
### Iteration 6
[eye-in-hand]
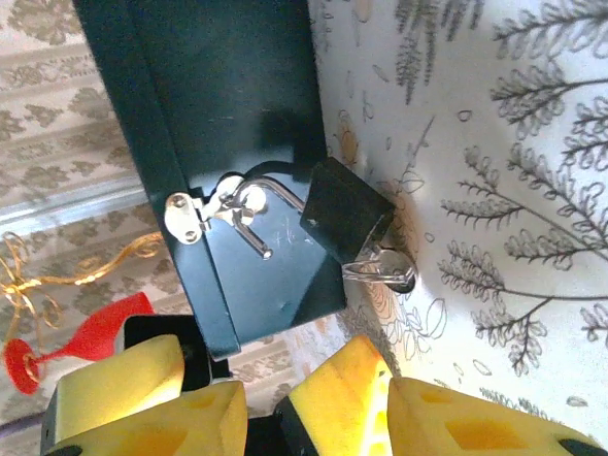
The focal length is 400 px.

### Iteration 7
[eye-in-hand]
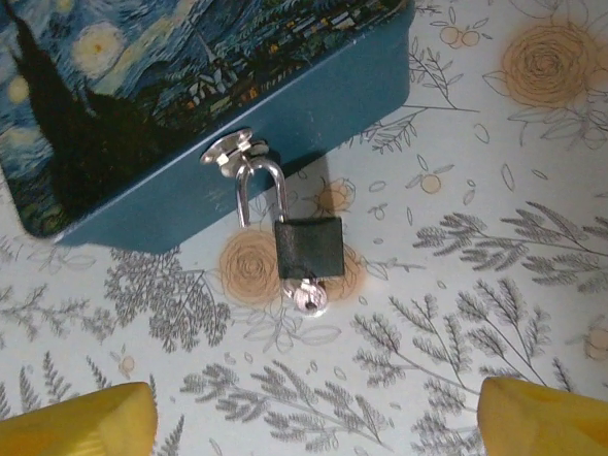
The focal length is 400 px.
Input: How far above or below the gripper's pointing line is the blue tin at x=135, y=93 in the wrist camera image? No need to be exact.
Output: Up: 6 cm.
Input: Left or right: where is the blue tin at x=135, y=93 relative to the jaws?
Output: Left.
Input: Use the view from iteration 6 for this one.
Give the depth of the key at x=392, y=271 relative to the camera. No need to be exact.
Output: Approximately 13 cm.
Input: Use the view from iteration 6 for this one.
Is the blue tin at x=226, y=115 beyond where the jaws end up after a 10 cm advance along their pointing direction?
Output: No.
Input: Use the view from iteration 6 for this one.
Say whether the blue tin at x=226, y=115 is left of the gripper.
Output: Yes.
